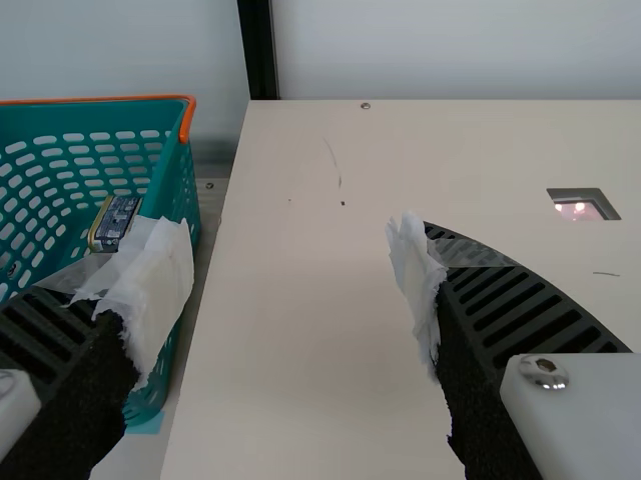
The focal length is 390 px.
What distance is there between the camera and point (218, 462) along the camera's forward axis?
0.872ft

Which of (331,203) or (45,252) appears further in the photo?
(45,252)

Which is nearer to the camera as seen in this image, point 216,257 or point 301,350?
point 301,350

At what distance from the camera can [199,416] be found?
0.936ft

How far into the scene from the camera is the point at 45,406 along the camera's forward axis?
6.8 centimetres

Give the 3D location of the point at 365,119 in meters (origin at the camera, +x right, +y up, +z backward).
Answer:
(0.061, 0.158, -0.540)

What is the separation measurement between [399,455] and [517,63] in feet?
1.893

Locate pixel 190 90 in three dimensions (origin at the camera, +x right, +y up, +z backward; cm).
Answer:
(-20.9, 23.0, -62.4)

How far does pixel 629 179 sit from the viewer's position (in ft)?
1.496

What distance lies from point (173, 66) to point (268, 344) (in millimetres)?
477

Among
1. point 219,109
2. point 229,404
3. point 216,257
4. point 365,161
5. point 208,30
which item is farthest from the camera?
point 219,109

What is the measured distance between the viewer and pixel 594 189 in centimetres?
44.6

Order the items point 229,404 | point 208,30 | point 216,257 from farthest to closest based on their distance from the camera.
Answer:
point 208,30 > point 216,257 > point 229,404

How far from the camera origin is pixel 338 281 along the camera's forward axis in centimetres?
36.3

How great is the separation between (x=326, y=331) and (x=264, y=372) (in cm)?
6.0

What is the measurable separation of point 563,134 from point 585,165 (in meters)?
0.065

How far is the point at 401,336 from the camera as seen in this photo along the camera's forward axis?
32.6 cm

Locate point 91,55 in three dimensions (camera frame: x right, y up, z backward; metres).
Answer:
(-0.343, 0.268, -0.579)

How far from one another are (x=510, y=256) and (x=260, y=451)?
285 mm

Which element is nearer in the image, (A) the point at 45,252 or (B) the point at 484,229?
(B) the point at 484,229

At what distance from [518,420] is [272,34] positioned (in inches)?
22.42

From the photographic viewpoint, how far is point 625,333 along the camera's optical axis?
1.068ft

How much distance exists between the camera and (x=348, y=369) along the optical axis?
30.9 cm
